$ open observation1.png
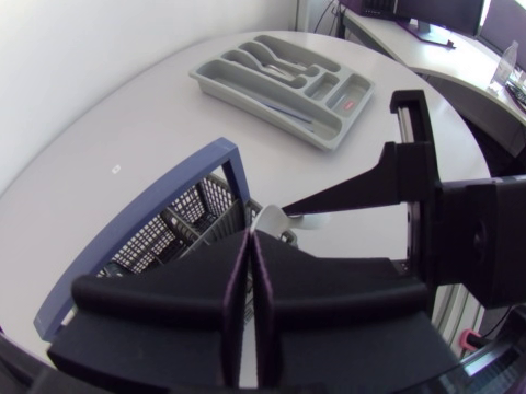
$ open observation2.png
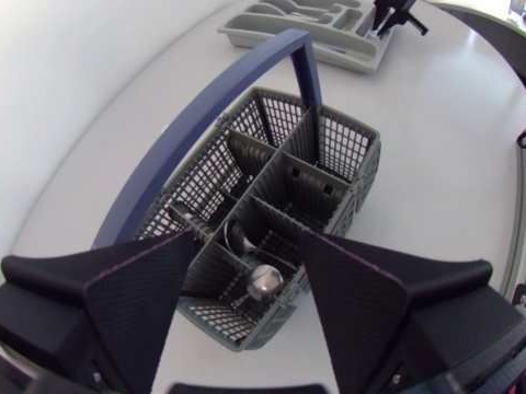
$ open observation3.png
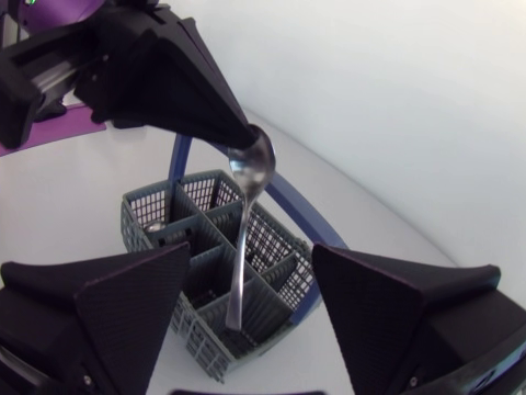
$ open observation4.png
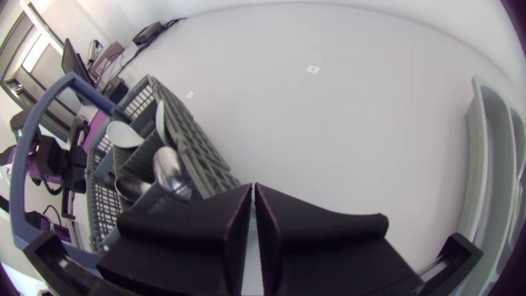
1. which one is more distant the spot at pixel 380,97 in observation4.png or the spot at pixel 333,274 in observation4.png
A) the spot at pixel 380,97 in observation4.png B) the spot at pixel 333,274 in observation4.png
A) the spot at pixel 380,97 in observation4.png
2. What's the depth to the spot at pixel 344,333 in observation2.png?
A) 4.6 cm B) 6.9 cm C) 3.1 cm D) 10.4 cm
B) 6.9 cm
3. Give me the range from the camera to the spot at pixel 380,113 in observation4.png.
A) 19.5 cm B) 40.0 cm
A) 19.5 cm
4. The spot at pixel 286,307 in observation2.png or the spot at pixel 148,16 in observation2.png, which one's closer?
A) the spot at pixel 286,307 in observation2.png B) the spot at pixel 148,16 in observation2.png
A) the spot at pixel 286,307 in observation2.png
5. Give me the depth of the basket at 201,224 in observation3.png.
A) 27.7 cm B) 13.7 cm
A) 27.7 cm
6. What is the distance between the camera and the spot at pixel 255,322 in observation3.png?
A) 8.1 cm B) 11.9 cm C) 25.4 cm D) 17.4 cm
C) 25.4 cm
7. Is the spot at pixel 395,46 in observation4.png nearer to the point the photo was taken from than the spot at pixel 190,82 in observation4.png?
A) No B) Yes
B) Yes
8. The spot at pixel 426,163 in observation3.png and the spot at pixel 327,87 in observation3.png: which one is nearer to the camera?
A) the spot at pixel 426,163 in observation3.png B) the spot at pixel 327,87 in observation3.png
A) the spot at pixel 426,163 in observation3.png
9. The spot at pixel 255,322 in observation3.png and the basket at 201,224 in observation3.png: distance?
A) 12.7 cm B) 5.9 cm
A) 12.7 cm
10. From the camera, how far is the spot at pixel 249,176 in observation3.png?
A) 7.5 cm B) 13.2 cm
B) 13.2 cm
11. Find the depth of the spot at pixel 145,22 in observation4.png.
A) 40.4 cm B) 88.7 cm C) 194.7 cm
B) 88.7 cm
